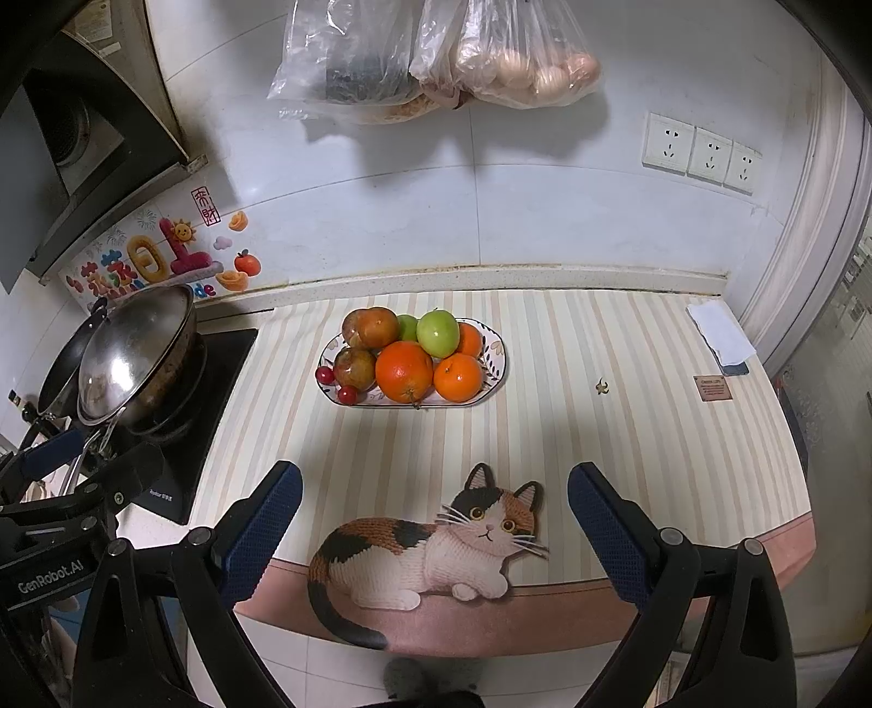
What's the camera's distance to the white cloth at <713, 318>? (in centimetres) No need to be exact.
47
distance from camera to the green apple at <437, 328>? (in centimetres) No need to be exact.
41
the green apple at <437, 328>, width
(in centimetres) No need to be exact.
5
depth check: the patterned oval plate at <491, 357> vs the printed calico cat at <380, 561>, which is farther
patterned oval plate
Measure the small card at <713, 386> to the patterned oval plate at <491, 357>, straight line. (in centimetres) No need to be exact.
38
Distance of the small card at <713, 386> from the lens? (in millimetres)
407
